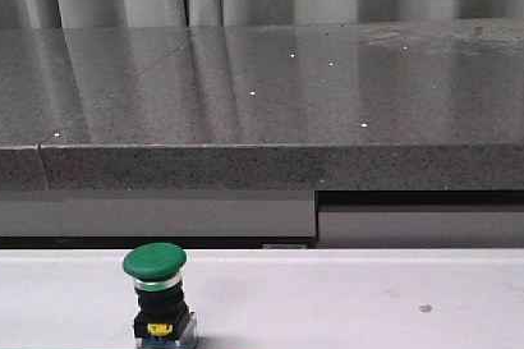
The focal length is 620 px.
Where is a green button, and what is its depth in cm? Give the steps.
Pixel: (156, 261)
Edge pixels: (123, 262), (184, 262)
Size in pixels = 184 − 123 = 61 px
Physical size ≈ 3.7 cm
Distance from the camera = focal length × physical size / size in pixels = 620 × 3.7 / 61 = 37.6 cm
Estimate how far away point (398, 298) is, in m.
0.474
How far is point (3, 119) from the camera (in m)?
0.589
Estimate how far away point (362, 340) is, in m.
0.430
